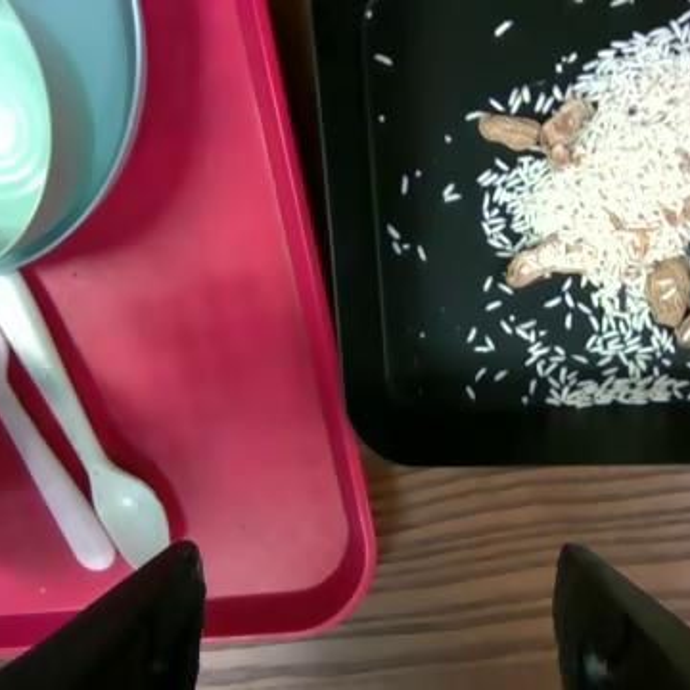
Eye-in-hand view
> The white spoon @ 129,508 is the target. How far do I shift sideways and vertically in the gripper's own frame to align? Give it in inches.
left by 4.6in; down by 4.6in
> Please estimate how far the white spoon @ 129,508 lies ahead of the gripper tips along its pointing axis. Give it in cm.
15.7cm
